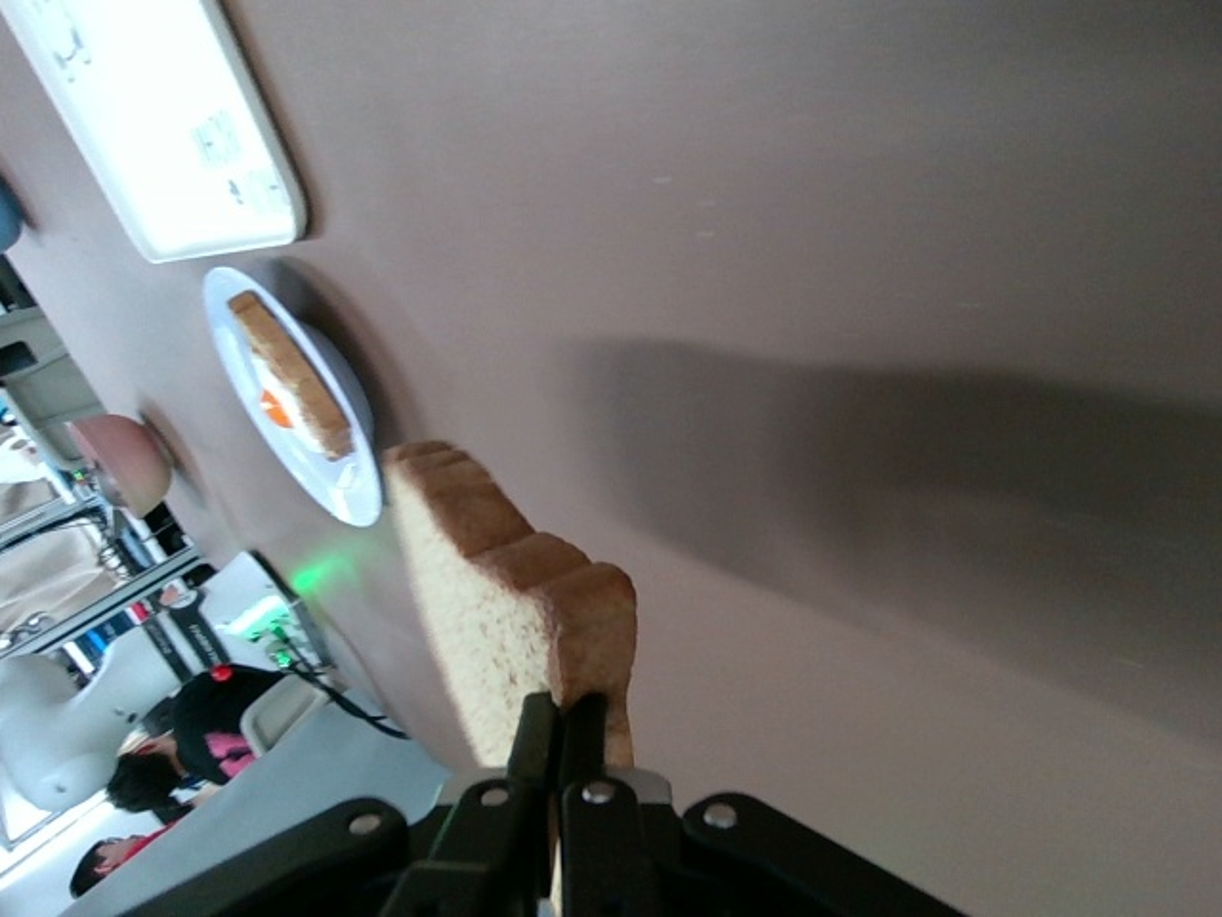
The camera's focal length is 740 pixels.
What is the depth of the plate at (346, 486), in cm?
52.6
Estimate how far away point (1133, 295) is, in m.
0.184
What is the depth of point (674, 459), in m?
0.338
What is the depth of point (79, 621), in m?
1.514
